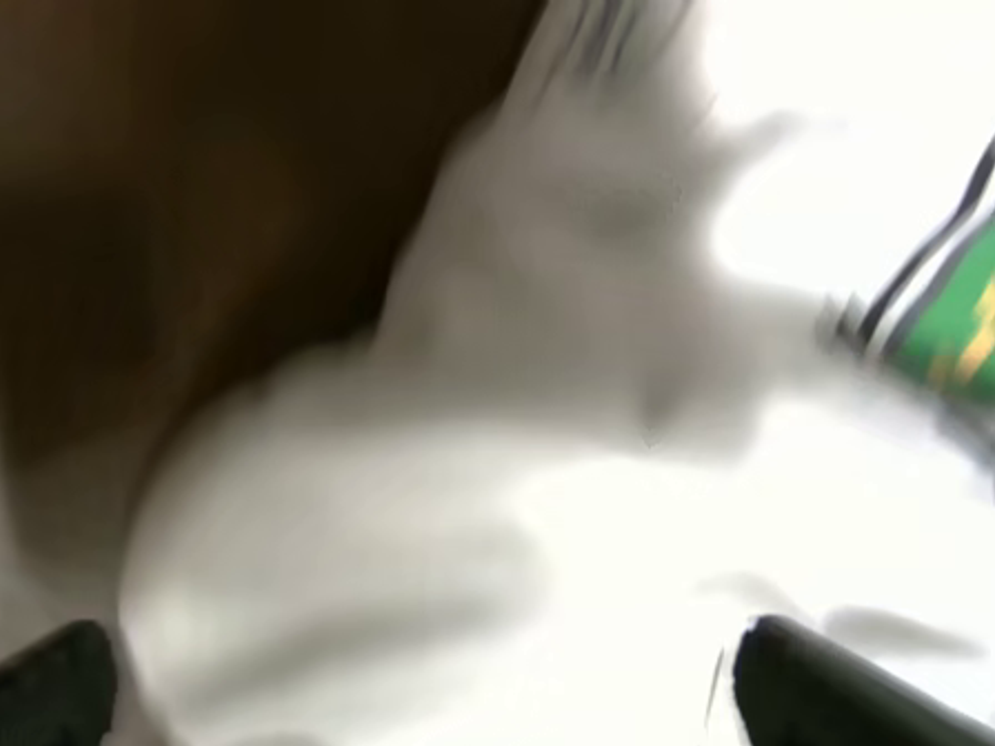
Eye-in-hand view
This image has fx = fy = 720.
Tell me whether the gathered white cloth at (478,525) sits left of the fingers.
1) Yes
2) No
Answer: 2
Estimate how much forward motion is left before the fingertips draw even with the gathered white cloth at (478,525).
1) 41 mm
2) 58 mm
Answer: 2
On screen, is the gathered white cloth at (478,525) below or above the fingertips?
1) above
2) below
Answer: 1
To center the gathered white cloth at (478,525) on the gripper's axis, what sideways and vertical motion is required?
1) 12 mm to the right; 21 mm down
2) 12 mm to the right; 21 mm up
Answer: 1
